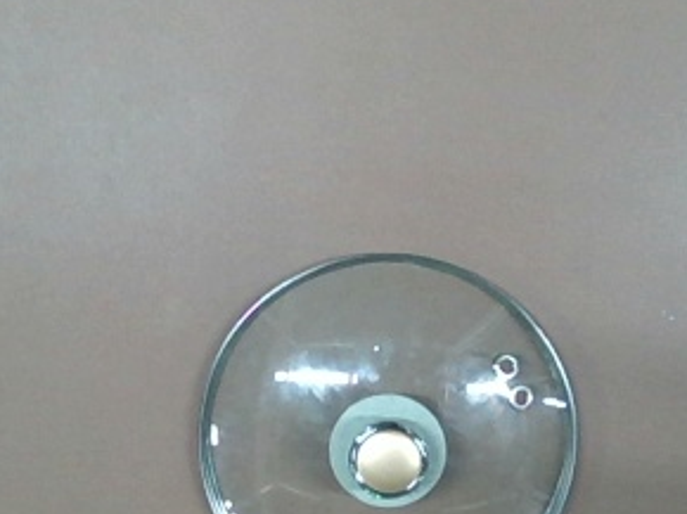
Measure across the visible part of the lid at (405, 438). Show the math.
Physical span ≈ 23.8 cm
Opposite edges: (200, 438), (574, 438)
Span in pixels = 574 - 200 = 374 px
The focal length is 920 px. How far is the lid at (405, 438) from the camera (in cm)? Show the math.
Distance = focal length · physical span / span in pixels = 920 · 23.8 / 374 = 58.5 cm
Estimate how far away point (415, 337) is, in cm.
58.1
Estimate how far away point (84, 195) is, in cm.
58.7
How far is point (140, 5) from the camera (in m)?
0.574
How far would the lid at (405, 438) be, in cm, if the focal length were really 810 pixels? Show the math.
Distance = focal length · physical span / span in pixels = 810 · 23.8 / 374 = 51.5 cm
